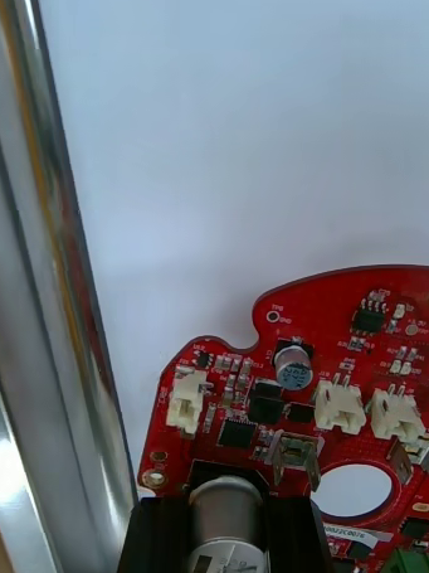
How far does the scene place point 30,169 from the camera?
0.107 m

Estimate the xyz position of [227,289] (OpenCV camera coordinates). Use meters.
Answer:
(0.003, 0.001, 0.128)

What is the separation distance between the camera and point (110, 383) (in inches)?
5.33

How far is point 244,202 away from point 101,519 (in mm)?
99

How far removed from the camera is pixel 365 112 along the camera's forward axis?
4.44 inches

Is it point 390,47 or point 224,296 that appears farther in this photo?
point 224,296

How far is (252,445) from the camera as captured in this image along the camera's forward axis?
0.112 meters

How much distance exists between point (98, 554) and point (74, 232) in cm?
9.2

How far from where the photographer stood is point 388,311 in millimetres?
101

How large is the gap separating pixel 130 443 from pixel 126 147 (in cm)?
8.3

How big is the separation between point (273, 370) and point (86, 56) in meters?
0.078

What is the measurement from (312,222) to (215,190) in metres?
0.025

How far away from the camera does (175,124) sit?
0.111 metres

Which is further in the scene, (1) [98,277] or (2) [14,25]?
(1) [98,277]

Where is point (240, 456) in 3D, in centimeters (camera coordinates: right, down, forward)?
(0.6, 3.9, 11.3)

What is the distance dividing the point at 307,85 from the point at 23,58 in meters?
0.061

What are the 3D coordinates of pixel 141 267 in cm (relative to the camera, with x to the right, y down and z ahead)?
(-1.8, -0.5, 12.4)

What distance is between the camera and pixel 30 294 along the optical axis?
11.0 centimetres

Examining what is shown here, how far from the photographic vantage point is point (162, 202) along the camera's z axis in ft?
0.387

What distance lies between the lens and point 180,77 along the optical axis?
0.352 feet
